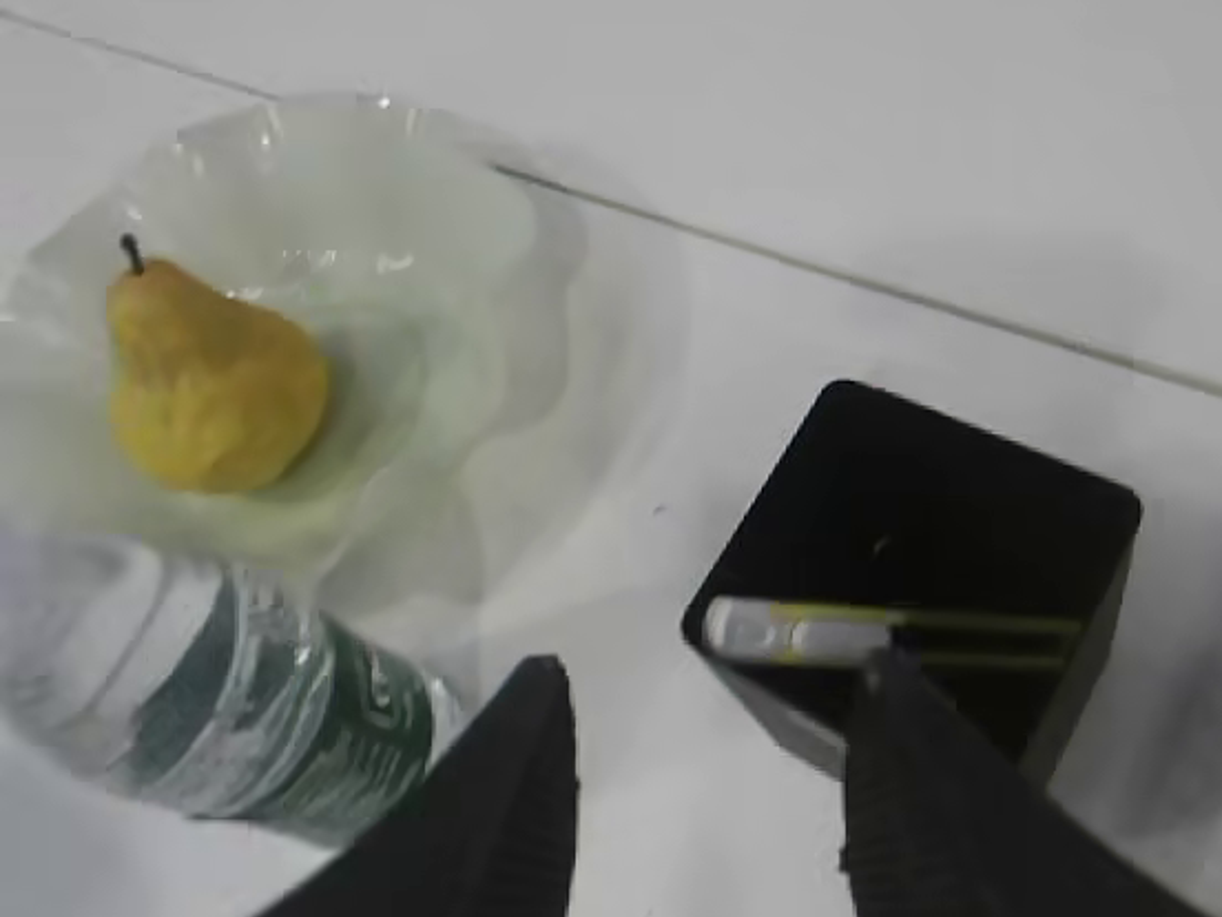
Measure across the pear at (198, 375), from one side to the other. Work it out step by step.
Actual size ≈ 6.8 cm
Opposite edges: (148, 472), (239, 300)
Size in the image = sqrt((239 - 148)^2 + (472 - 300)^2) = 195 px
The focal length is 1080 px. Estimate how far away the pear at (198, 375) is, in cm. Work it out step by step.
Distance from the camera = focal length * actual size / size in the image = 1080 * 6.8 / 195 = 37.7 cm
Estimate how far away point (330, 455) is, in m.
0.421
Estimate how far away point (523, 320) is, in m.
0.419
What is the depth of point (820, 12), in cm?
46.3
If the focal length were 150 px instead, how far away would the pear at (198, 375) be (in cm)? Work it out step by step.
Distance from the camera = focal length * actual size / size in the image = 150 * 6.8 / 195 = 5.2 cm
